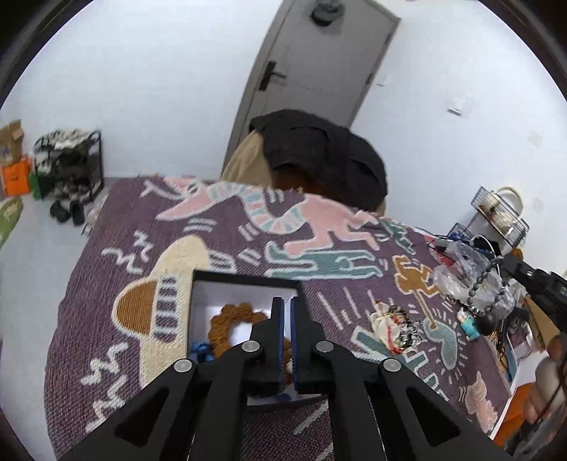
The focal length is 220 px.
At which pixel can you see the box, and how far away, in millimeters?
(245, 280), 194 millimeters

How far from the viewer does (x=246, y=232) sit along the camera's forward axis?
0.326 m

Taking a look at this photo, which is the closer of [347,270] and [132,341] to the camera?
[132,341]

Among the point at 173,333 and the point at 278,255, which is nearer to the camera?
the point at 173,333

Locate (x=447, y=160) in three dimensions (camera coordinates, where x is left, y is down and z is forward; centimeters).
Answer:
(-82.0, -43.9, 82.0)

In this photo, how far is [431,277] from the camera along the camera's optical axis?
0.429 metres

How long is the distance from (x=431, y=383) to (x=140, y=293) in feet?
1.317

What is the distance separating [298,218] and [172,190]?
230mm

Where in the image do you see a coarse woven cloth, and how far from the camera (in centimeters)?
[248, 227], 33.7 centimeters

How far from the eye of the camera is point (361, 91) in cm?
132.9

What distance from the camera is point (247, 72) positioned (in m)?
1.079

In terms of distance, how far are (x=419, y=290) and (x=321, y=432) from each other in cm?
34.3

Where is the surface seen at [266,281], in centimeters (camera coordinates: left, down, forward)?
(1.8, 3.2, 20.1)

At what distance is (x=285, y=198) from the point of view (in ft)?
1.329

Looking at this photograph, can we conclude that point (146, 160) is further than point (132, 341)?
Yes

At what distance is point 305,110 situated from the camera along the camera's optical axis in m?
1.384

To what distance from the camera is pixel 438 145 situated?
2.804 ft

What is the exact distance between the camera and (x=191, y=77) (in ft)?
3.267

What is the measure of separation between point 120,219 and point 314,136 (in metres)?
0.520
